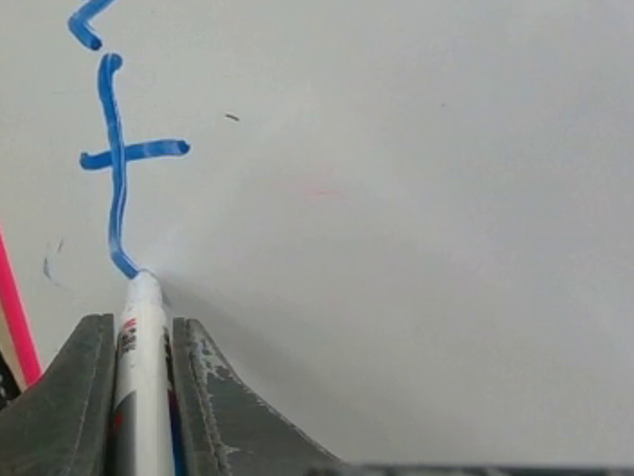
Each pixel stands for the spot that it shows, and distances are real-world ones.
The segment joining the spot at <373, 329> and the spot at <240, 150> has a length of 0.050 m.
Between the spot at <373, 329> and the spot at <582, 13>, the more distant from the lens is the spot at <373, 329>.
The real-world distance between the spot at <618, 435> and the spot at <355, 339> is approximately 0.058 m.
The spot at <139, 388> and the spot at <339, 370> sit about 0.081 m from each other.
